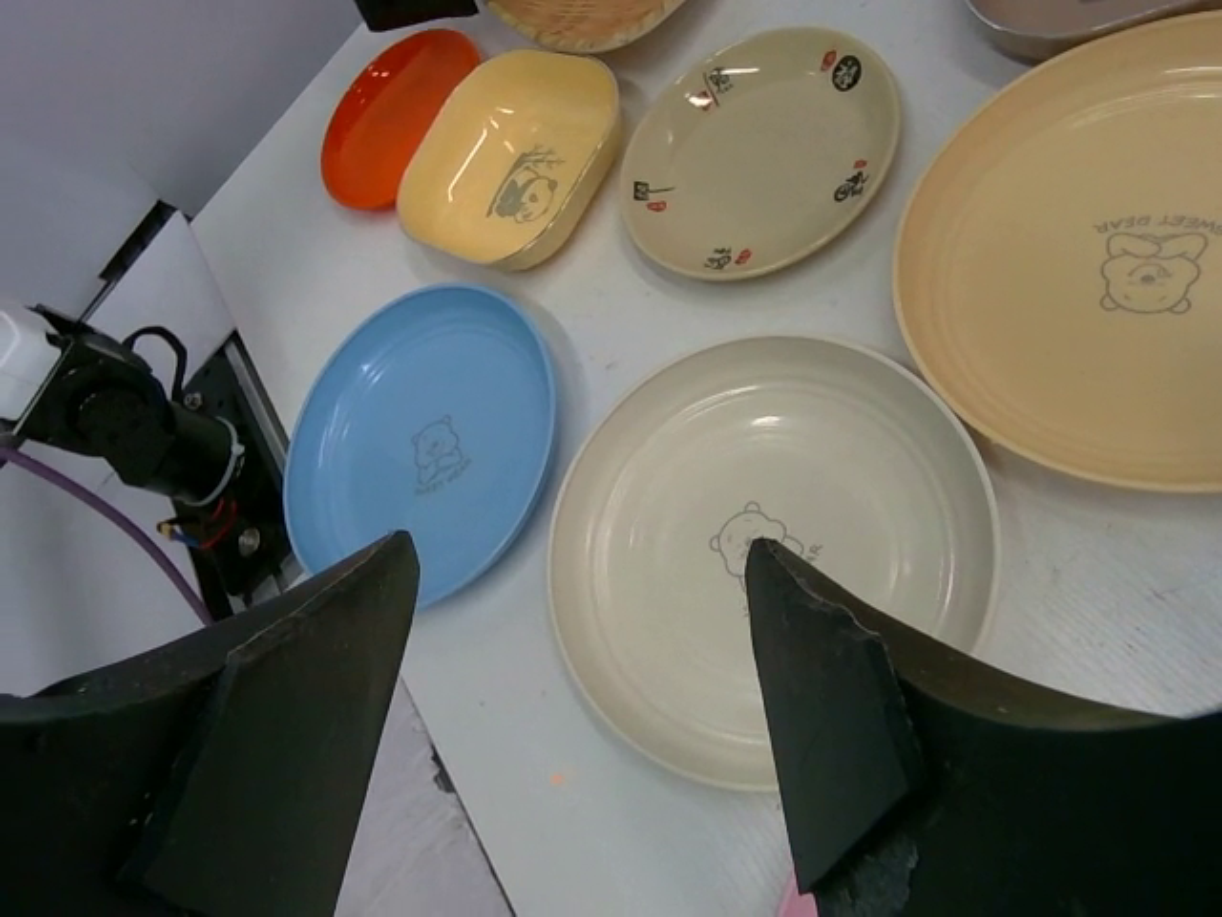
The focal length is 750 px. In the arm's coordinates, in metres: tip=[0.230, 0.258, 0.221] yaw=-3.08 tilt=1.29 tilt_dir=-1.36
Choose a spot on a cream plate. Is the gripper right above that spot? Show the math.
Cream plate: at (808, 444)
Going straight down, the gripper lands at: (812, 664)
Gap right in the image ≈ 0.008 m
Gap up in the image ≈ 0.099 m
Image right, in the arm's axes = (cos(yaw), sin(yaw)) = (cos(-3.08), sin(-3.08)) = (-0.998, -0.062)
Image up, in the arm's axes = (-sin(yaw), cos(yaw)) = (0.062, -0.998)
Move = gap right × image right + gap up × image up = 0.008 × (-0.998, -0.062) + 0.099 × (0.062, -0.998) = (-0.002, -0.099) m
Target = tip + move = (0.230, 0.258) + (-0.002, -0.099) = (0.228, 0.159) m
Length of the move = √((-0.002)² + (-0.099)²) = 0.099 m
Lined up (within 0.02 m)? 0.099 ≥ 0.02, so no
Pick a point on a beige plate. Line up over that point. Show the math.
Beige plate: at (1058, 256)
Going straight down, the gripper lands at: (812, 664)
Gap right in the image ≈ 0.122 m
Gap up in the image ≈ 0.162 m
Image right, in the arm's axes = (cos(yaw), sin(yaw)) = (cos(-3.08), sin(-3.08)) = (-0.998, -0.062)
Image up, in the arm's axes = (-sin(yaw), cos(yaw)) = (0.062, -0.998)
Move = gap right × image right + gap up × image up = 0.122 × (-0.998, -0.062) + 0.162 × (0.062, -0.998) = (-0.112, -0.169) m
Target = tip + move = (0.230, 0.258) + (-0.112, -0.169) = (0.118, 0.089) m
Length of the move = √((-0.112)² + (-0.169)²) = 0.203 m
Already lined up (within 0.02 m)? 0.203 ≥ 0.02, so no
